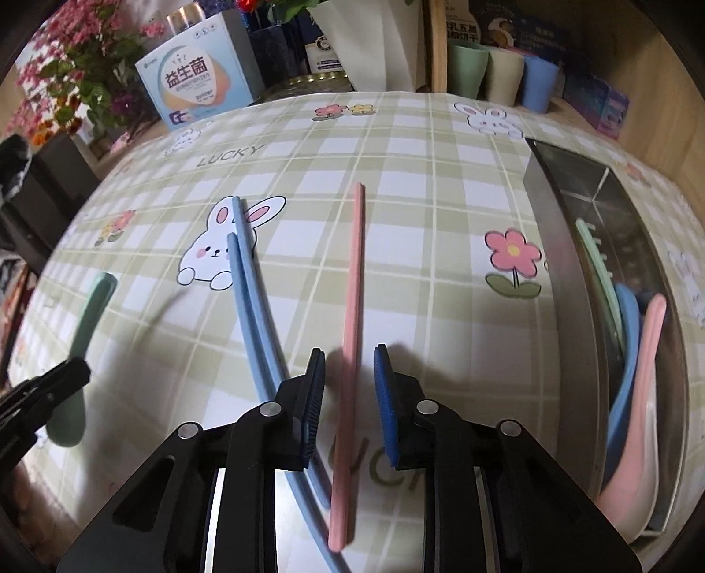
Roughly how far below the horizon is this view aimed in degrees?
58°
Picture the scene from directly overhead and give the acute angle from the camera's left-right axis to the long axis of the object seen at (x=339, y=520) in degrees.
87°
